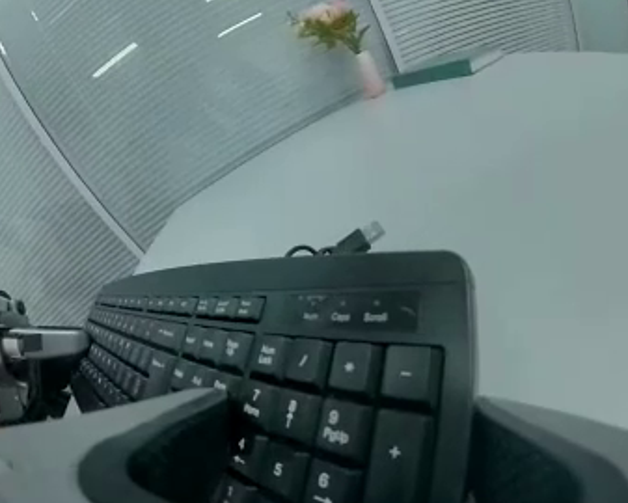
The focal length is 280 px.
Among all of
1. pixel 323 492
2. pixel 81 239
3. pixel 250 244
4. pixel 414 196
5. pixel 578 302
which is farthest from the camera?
pixel 81 239

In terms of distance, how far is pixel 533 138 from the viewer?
0.736 feet

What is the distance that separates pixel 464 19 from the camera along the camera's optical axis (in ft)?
2.567

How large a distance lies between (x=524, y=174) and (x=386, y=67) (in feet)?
2.783

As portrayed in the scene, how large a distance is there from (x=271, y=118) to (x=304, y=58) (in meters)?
0.213

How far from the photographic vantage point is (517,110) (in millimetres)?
288

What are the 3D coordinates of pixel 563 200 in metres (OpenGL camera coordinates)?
(0.173, 0.037, -0.153)

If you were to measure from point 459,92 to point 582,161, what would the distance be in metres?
0.362

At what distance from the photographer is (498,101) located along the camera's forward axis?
336mm

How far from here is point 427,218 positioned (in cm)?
21.7

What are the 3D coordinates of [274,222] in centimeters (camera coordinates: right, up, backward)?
(-5.1, 3.7, -36.5)

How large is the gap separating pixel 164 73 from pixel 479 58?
844 mm

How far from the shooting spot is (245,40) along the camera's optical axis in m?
0.723

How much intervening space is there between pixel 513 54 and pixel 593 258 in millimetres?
728

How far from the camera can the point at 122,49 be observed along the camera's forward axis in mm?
654

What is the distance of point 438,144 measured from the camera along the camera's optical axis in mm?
314

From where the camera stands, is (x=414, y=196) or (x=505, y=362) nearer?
(x=505, y=362)

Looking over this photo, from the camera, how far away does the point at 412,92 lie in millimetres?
596

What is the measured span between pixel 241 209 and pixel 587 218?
18.57 inches

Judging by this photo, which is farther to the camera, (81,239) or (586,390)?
(81,239)

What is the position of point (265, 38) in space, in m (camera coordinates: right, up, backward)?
(-0.155, 0.634, -0.731)

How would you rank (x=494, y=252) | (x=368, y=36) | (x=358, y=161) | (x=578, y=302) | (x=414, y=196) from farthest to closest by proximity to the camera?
(x=368, y=36) → (x=358, y=161) → (x=414, y=196) → (x=494, y=252) → (x=578, y=302)

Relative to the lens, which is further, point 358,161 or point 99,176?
point 99,176
